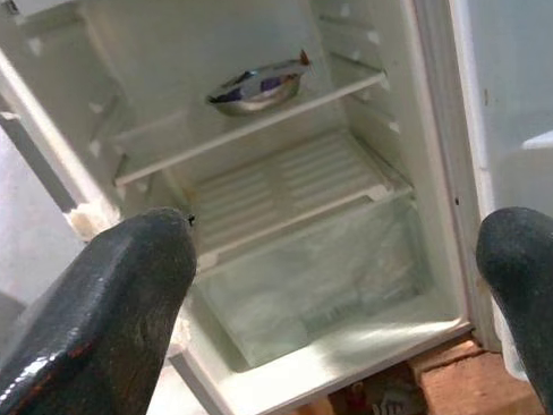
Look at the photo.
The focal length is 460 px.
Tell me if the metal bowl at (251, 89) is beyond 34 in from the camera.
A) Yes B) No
B
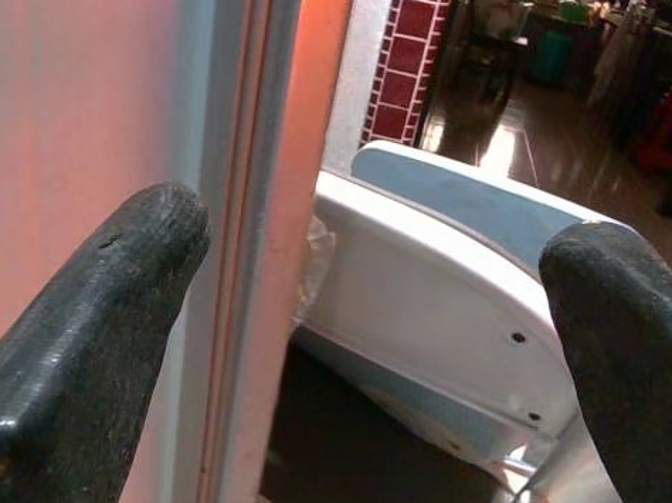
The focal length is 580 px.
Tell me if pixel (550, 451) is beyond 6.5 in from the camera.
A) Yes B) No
A
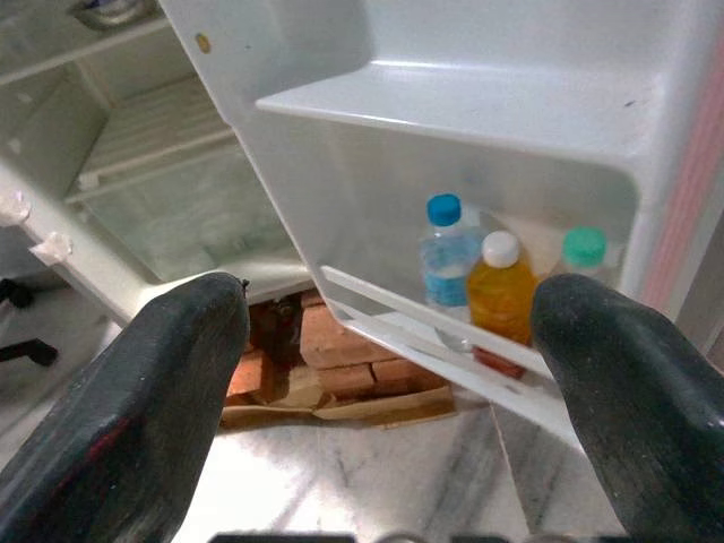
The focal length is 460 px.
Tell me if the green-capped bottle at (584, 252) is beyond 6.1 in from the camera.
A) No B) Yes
B
